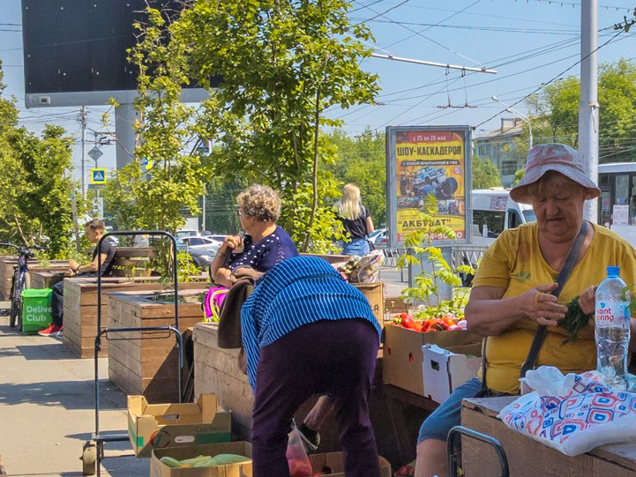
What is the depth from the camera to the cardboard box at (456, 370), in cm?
615.2
